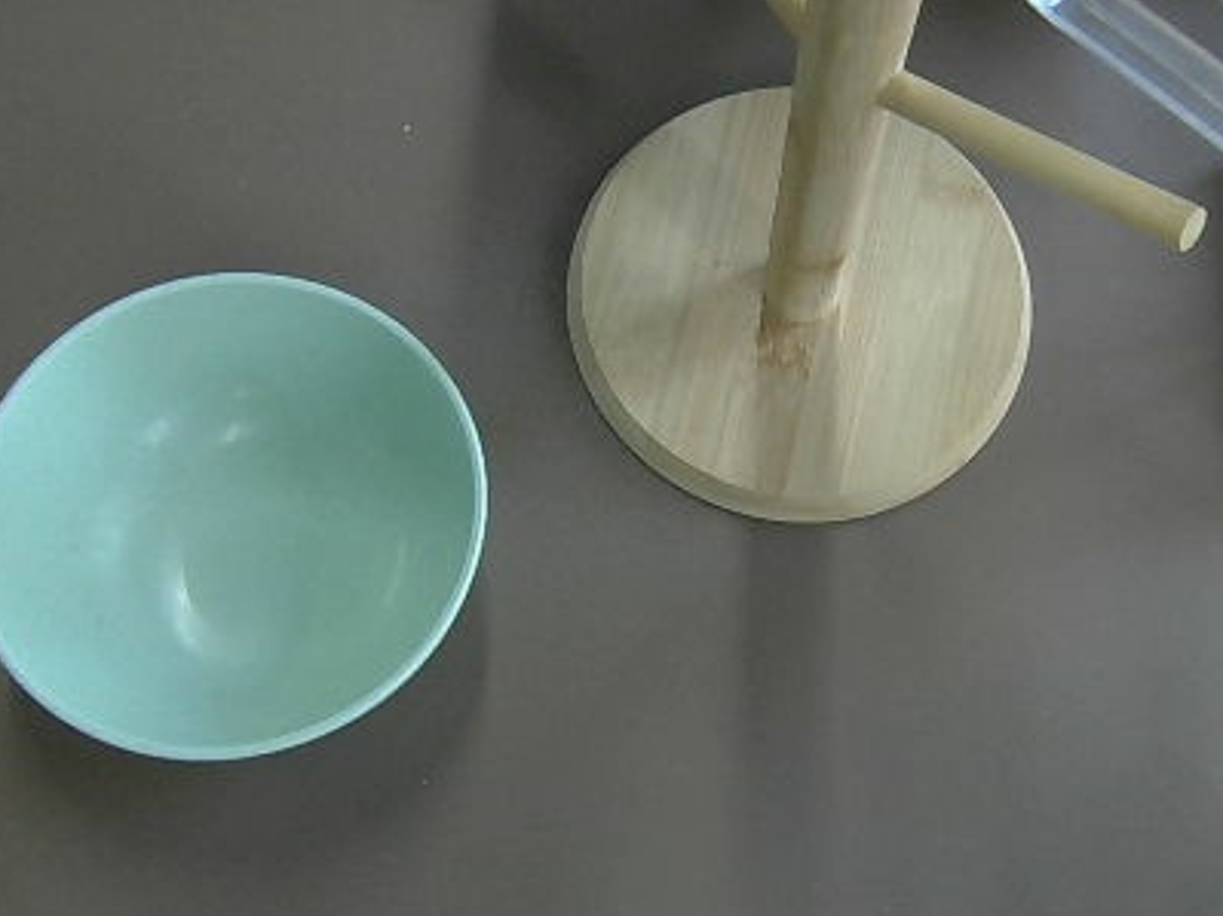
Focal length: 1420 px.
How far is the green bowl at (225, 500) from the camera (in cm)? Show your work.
True size ≈ 13.2 cm
Edges: (159, 289), (289, 746)
Size in pixels = √((289 - 159)² + (746 - 289)²) = 475 px
Depth = focal length × true size / size in pixels = 1420 × 13.2 / 475 = 39.5 cm
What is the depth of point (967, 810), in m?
0.425
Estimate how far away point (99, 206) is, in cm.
45.5
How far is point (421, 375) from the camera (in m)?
0.390
